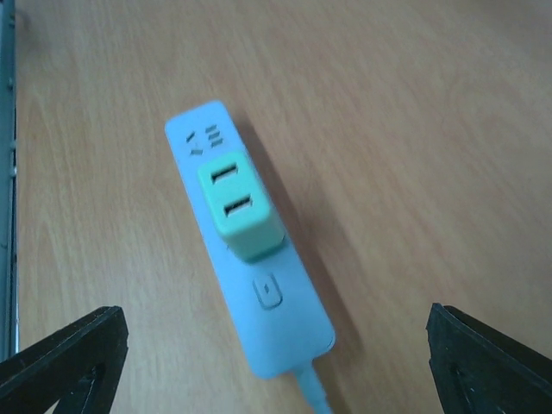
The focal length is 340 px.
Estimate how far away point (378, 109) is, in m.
0.246
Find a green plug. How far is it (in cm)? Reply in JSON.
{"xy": [242, 210], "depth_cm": 14.2}
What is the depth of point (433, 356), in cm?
9.1
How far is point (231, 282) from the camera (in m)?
0.176
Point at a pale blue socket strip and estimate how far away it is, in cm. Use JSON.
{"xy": [276, 319], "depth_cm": 16.5}
